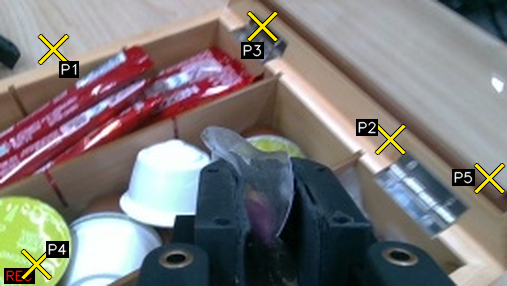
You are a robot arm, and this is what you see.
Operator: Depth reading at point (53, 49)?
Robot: Close to 36.2cm.
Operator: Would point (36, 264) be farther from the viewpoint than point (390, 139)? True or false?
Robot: false
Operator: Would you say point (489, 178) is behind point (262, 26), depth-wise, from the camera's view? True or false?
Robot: false
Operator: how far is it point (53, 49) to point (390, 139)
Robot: Roughly 30.5cm.
